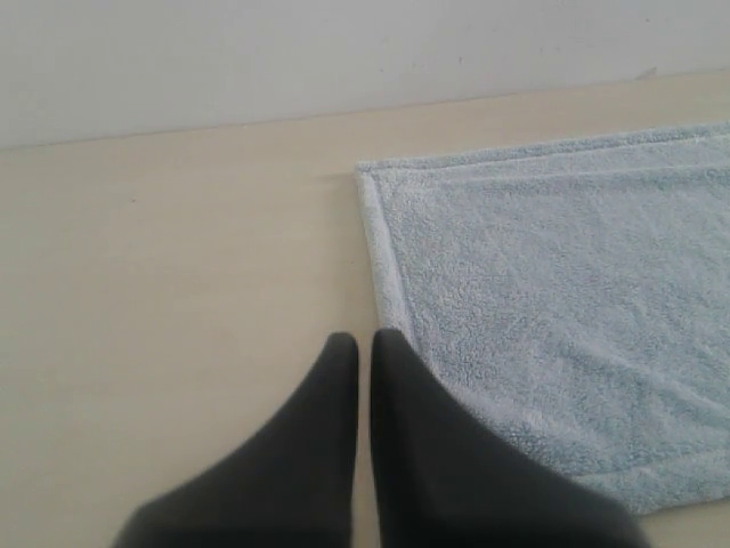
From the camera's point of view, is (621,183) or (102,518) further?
(621,183)

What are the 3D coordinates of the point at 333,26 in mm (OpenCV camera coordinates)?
(-30, -230, 587)

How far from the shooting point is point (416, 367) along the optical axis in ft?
0.319

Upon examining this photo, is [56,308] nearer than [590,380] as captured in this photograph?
No

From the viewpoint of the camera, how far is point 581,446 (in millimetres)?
289

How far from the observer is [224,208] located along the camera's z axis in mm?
514

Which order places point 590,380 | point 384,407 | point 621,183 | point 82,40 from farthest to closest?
point 82,40 → point 621,183 → point 590,380 → point 384,407

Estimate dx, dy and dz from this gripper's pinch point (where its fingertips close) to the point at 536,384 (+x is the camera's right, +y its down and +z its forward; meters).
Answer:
(0.097, 0.046, 0.202)

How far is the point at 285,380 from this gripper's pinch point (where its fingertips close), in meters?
0.234

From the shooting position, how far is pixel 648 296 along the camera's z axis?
0.370 metres

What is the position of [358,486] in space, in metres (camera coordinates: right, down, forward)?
(-0.002, 0.121, 0.288)

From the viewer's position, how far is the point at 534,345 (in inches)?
13.60

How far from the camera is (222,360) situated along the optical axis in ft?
1.187

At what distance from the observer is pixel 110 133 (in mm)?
660

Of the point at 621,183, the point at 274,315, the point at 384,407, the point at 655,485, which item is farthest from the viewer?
the point at 621,183

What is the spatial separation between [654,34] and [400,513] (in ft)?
2.224

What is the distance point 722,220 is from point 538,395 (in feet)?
0.746

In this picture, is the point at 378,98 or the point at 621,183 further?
the point at 378,98

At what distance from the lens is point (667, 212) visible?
0.440 meters

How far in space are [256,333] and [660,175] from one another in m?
0.361

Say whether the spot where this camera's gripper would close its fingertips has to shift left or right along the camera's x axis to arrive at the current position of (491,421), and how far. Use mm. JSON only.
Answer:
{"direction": "right", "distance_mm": 68}

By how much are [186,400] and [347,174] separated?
0.277 m

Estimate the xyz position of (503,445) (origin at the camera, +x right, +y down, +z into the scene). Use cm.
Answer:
(1.8, 2.5, 7.1)

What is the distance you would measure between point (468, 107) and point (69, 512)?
52.9 centimetres

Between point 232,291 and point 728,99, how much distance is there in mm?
538

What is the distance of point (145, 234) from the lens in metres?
0.491

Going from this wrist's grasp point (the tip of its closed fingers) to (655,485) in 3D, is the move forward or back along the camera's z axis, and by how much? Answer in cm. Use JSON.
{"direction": "forward", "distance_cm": 15.0}
